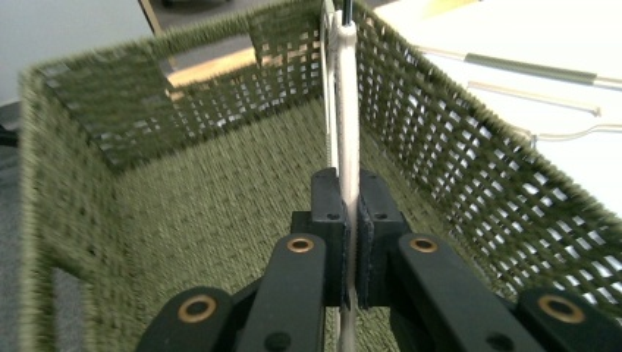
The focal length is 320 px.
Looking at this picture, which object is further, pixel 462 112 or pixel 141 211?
pixel 141 211

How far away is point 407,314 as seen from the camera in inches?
2.82

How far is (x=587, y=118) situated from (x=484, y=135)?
9.91 inches

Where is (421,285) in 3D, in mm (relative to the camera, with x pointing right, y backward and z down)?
(21, -60, 21)

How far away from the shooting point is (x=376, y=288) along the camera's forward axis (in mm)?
83

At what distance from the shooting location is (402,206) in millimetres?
283

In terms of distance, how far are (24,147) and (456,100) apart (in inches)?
10.35

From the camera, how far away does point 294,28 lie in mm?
296

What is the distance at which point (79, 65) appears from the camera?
234mm

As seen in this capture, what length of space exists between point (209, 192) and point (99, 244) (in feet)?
0.33

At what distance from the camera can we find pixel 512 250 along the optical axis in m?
0.22

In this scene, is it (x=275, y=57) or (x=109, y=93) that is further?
(x=275, y=57)

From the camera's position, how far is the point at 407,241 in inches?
2.90

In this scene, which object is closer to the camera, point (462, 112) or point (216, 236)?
point (462, 112)

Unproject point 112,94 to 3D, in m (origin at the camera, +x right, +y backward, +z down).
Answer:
(-0.164, -0.260, -0.067)

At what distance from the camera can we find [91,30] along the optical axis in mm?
1114

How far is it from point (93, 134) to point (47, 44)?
3.728ft
